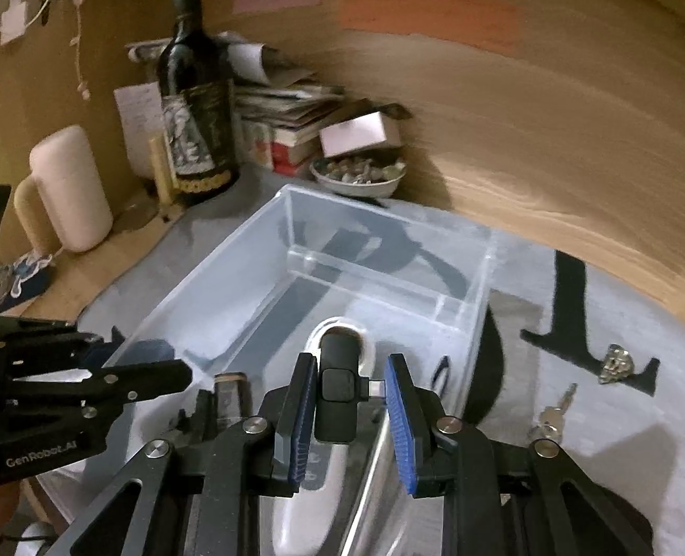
Input: Compute the depth of the spot at [99, 472] in camera coordinates. Use mm.
Output: 139 millimeters
Input: Camera-wise, the spot at [125, 147] or the spot at [584, 138], which is closer?
Output: the spot at [584, 138]
Input: Work out how far the spot at [99, 472] is from the spot at [465, 250]. Use mm.
Output: 293 millimeters
Input: How far does the spot at [189, 347] lie from the point of view of this shot in mm?
Output: 220 millimeters
Input: between the spot at [460, 30] and the spot at [465, 250] which is further from camera
Output: the spot at [460, 30]
